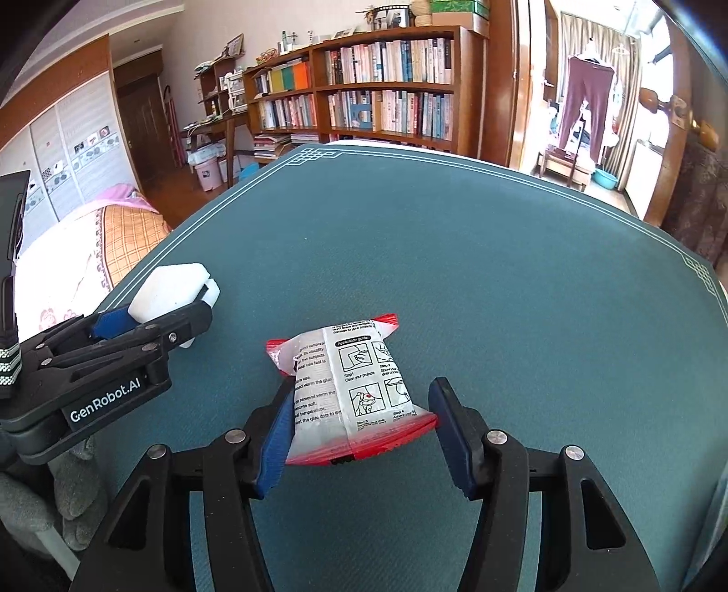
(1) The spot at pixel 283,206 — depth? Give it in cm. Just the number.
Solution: 28.8
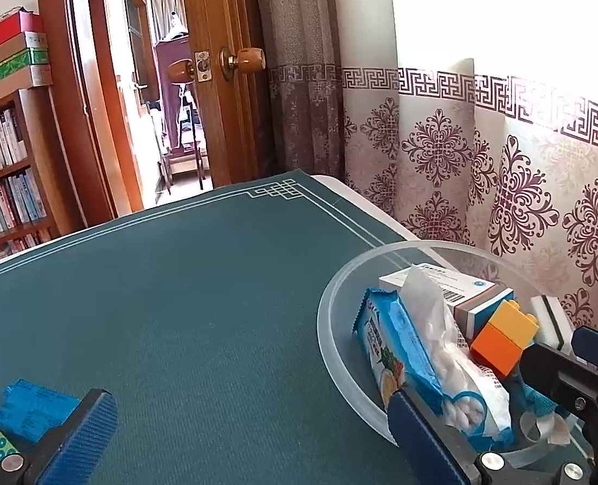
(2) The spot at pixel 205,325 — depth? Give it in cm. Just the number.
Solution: 26.9
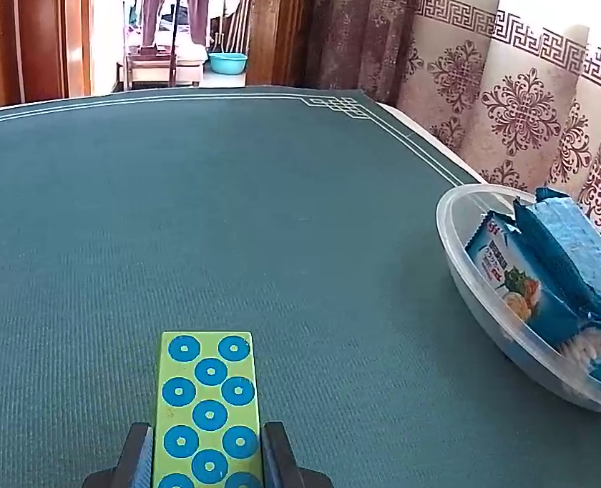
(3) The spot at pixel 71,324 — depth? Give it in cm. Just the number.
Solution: 19.4
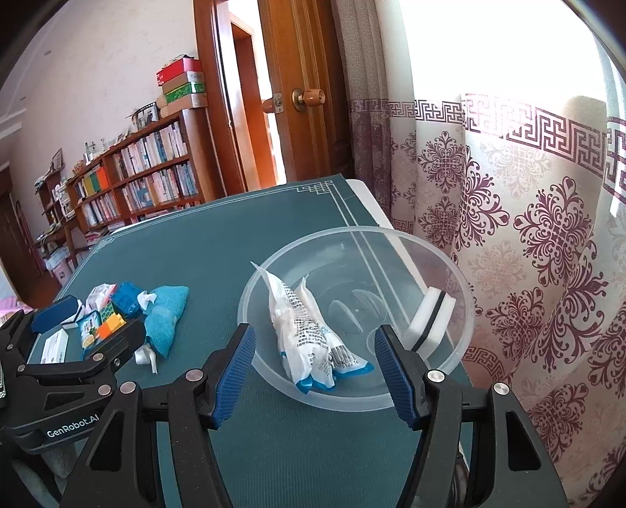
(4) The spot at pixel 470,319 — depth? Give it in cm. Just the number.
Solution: 17.1
